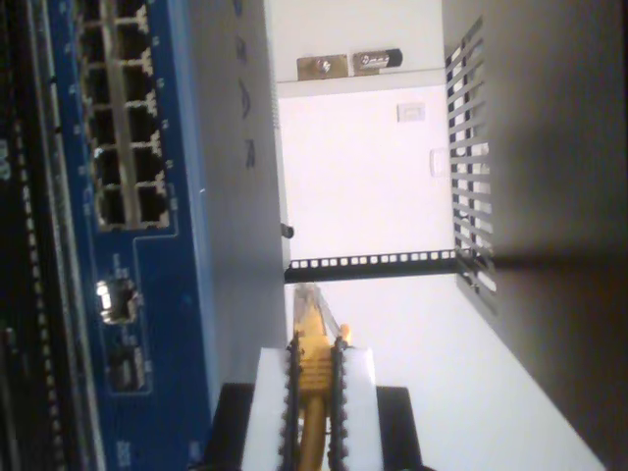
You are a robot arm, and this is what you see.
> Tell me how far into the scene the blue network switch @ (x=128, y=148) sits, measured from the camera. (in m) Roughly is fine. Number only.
0.21
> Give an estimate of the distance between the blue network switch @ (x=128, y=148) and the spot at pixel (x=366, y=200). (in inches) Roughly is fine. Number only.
102
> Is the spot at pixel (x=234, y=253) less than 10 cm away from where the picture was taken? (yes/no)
No
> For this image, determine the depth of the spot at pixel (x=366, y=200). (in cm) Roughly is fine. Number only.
279
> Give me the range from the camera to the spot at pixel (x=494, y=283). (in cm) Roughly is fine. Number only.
48
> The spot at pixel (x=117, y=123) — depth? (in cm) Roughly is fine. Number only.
21
